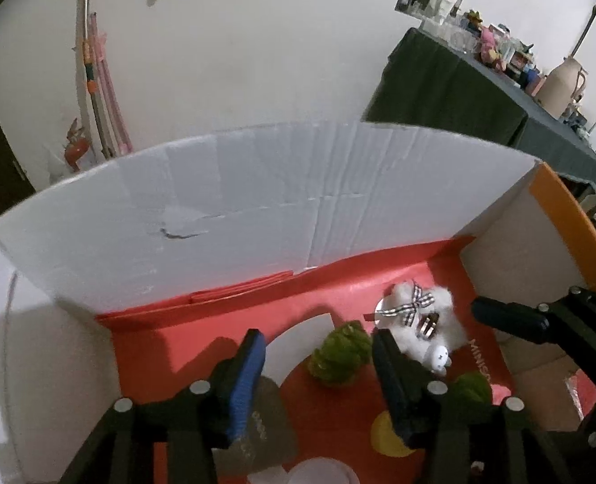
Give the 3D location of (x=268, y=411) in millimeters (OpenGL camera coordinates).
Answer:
(-15, -79, -111)

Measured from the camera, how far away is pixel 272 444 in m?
0.102

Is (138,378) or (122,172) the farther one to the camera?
(138,378)

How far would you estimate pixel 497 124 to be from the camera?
1.903ft

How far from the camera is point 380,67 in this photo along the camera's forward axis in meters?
1.005

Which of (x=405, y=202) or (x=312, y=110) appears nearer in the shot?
(x=405, y=202)

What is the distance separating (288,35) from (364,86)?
1.435ft

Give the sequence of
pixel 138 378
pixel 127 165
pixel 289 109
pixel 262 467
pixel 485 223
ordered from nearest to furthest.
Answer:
pixel 127 165 < pixel 262 467 < pixel 138 378 < pixel 485 223 < pixel 289 109

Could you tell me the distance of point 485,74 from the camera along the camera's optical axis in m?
0.589

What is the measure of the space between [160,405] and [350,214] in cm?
10.9

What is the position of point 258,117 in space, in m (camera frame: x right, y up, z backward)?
(-0.184, 0.560, -1.131)

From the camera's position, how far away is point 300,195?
105 millimetres

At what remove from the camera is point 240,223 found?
0.106 metres

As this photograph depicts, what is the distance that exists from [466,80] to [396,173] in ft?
2.895

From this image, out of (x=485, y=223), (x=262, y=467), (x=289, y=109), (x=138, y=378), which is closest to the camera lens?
(x=262, y=467)

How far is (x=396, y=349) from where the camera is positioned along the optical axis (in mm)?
94

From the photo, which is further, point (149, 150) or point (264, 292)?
point (264, 292)

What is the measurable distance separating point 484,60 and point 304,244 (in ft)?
3.948

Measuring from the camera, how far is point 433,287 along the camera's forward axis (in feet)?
0.545

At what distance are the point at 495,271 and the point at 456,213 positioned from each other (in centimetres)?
6.7

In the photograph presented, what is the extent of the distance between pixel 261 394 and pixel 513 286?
0.182 meters

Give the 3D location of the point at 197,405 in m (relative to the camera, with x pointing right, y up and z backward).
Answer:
(-0.031, -0.047, -0.067)

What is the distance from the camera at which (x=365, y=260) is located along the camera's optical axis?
0.524 feet
